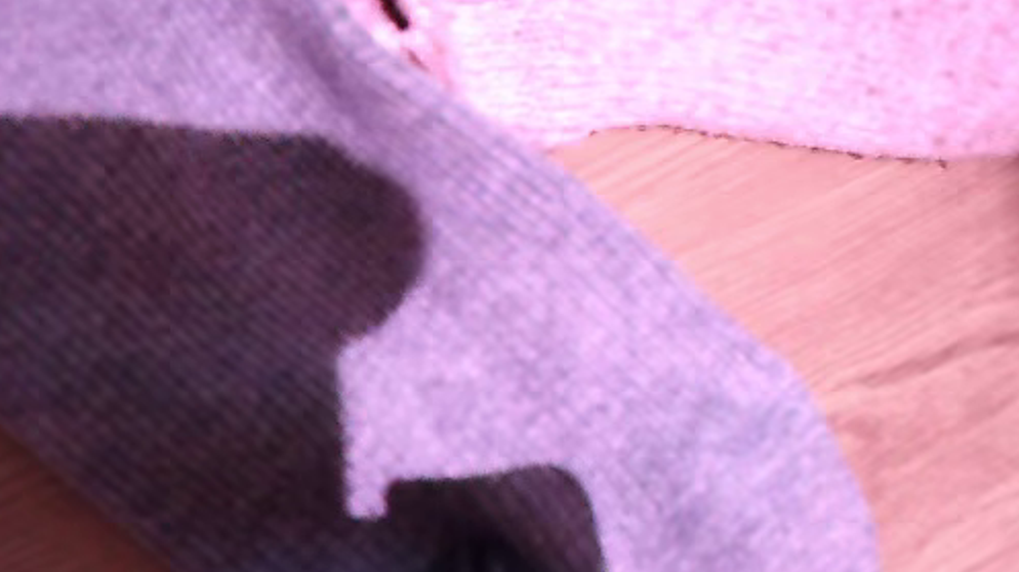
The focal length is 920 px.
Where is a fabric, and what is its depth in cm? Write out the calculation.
Position in the image: (271, 296)
Endpoints: (142, 538), (520, 146)
Apparent size = √((520 − 142)² + (538 − 146)²) = 545 px
True size ≈ 7.6 cm
Distance = focal length × true size / apparent size = 920 × 7.6 / 545 = 12.8 cm
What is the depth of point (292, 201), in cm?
13.2
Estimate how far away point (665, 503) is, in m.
0.134
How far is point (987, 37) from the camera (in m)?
0.157
